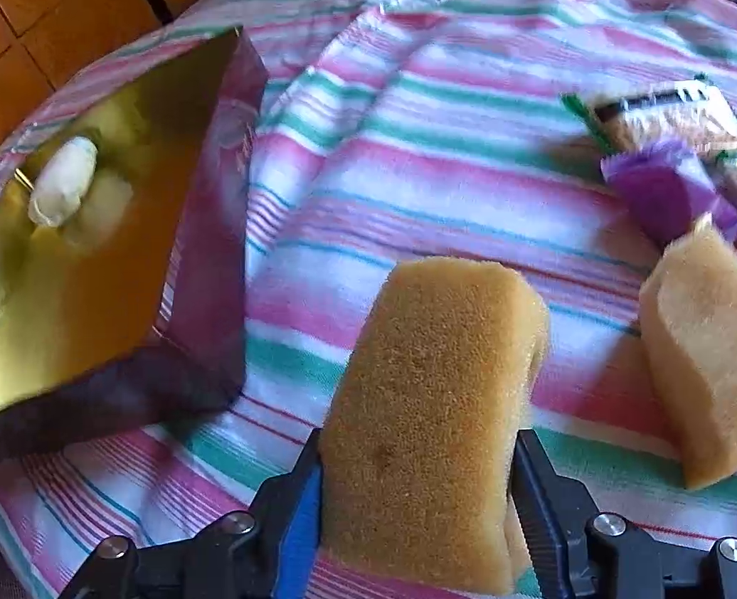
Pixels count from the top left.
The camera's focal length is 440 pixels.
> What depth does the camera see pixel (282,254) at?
20.1 cm
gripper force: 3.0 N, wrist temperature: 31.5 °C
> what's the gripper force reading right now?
the gripper force is 3.0 N.
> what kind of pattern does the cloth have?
multicolored stripes
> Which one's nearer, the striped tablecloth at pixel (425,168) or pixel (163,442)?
Pixel (163,442)
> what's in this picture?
a gripper is holding a tan sponge-like block over a striped cloth, with an open gold-lined container on the left and some wrapped items on the right.
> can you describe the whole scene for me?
a black gripper has a tan, spongy block between its jaws, above a cloth with pink, green, blue and white stripes. on the left is an open container with a shiny gold inside and a small whitish object in it. on the right are another tan piece, something in a purple wrapper and a clear packet with green ends.
